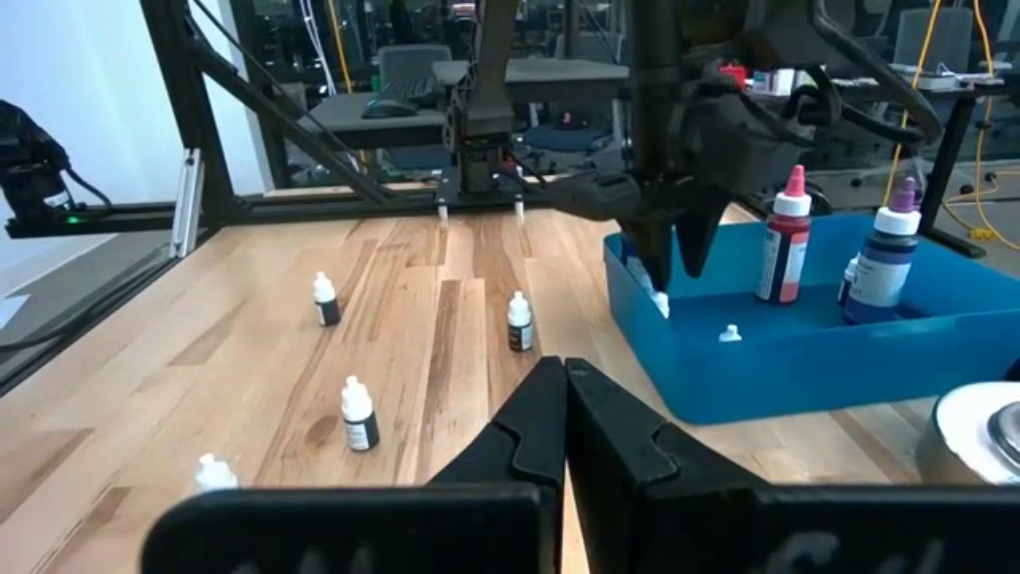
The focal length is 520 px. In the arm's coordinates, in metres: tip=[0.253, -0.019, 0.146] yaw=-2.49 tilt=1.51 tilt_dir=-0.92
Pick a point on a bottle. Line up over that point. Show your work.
Bottle: at (788, 225)
Going straight down, the gripper lands: below the image
Offset right in the image ≈ 0.218 m
Offset up in the image ≈ 0.328 m
Image right, in the arm's axes = (cos(yaw), sin(yaw)) = (cos(-2.49), sin(-2.49)) = (-0.795, -0.606)
Image up, in the arm's axes = (-sin(yaw), cos(yaw)) = (0.606, -0.795)
Move = offset right · image right + offset up · image up = 0.218 · (-0.795, -0.606) + 0.328 · (0.606, -0.795) = (0.025, -0.393) m
Target = tip + move = (0.253, -0.019) + (0.025, -0.393) = (0.278, -0.412) m
Distance to move = √(0.025² + (-0.393)²) = 0.394 m
Already lined up (within 0.02 m)? 0.394 ≥ 0.02, so no
